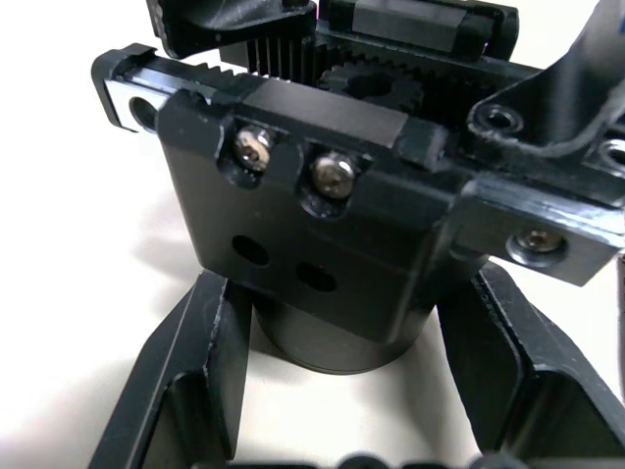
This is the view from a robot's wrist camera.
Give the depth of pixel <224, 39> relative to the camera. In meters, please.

0.066 m.

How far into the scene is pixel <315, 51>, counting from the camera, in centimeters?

6.7 cm.

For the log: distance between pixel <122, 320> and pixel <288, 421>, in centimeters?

5.0 cm.

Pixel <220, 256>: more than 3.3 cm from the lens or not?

Yes.

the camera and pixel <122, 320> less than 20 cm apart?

Yes.

